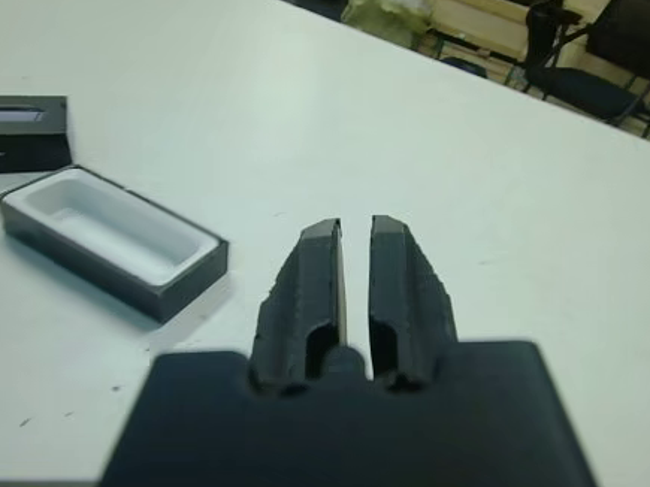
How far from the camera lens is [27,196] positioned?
23.4 cm

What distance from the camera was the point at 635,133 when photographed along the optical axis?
217.2 cm

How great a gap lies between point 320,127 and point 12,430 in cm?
31.6

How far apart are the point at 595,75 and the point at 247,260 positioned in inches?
99.85

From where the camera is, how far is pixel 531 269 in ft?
0.968

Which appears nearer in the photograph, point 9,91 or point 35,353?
point 35,353

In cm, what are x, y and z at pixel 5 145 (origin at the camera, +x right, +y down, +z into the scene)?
(-18.4, -5.7, 26.9)

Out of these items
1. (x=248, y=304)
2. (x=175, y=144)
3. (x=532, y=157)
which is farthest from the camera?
(x=532, y=157)

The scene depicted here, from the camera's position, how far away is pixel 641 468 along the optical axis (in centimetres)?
19.3

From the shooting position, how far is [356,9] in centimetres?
235.2

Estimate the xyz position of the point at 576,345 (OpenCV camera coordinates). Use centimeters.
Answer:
(14.5, 5.9, 24.7)

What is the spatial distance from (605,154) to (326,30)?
0.415 meters

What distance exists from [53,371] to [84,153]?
0.175m

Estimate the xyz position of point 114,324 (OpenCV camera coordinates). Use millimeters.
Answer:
(-95, 37, 209)

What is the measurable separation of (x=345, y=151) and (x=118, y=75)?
0.714 ft

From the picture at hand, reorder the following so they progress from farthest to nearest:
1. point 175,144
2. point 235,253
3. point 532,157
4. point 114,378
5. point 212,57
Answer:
point 212,57
point 532,157
point 175,144
point 235,253
point 114,378

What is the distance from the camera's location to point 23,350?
0.192 metres

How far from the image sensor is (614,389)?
226 millimetres

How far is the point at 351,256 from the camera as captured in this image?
274 mm

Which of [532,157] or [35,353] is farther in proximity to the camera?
[532,157]

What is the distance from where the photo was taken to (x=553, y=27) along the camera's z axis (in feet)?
6.601

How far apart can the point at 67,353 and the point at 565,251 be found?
0.316 metres

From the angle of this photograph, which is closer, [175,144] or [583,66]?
[175,144]
